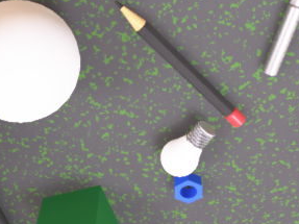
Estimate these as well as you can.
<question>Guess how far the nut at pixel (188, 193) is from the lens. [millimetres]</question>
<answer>363mm</answer>
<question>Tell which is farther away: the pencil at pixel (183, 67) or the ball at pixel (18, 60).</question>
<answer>The pencil</answer>
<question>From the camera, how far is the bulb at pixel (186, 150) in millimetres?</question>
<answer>322mm</answer>
